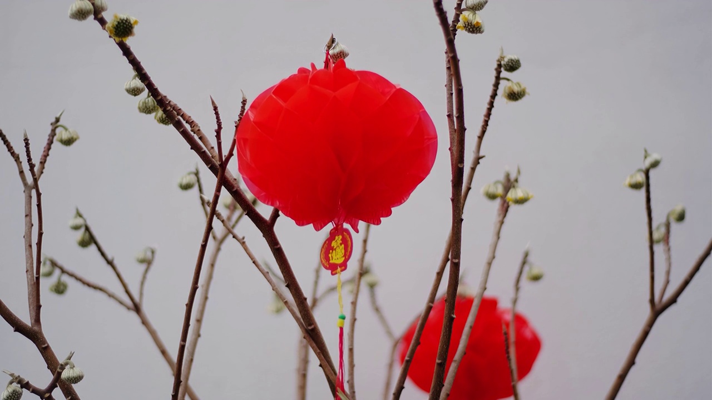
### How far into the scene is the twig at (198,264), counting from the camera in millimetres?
592 millimetres.

